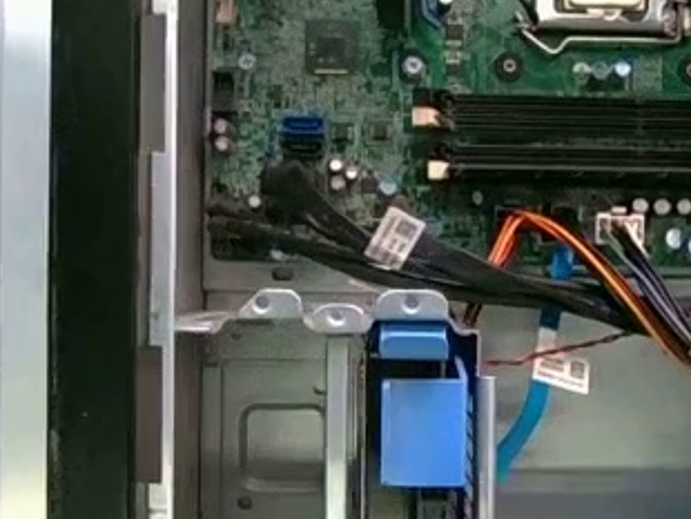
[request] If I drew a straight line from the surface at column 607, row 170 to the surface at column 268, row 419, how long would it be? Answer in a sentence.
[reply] The estimated distance from the surface at column 268, row 419 to the surface at column 607, row 170 is 170 mm.
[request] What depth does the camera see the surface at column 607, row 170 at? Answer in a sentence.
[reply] The depth of the surface at column 607, row 170 is 338 mm.
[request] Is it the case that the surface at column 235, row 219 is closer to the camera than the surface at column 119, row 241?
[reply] no
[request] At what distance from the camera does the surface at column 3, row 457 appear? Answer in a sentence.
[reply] The depth of the surface at column 3, row 457 is 376 mm.
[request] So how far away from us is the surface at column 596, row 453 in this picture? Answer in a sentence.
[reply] Looking through the camera, the surface at column 596, row 453 is about 367 mm away.
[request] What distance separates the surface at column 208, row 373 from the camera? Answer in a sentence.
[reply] The surface at column 208, row 373 lies at roughly 369 mm from the camera.
